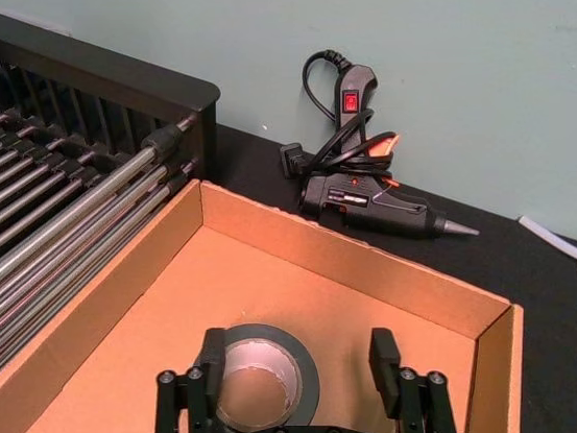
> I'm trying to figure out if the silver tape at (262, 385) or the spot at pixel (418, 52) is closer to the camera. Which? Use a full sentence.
For the silver tape at (262, 385) versus the spot at pixel (418, 52), closer to the camera is the silver tape at (262, 385).
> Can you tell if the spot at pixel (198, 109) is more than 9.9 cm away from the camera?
Yes
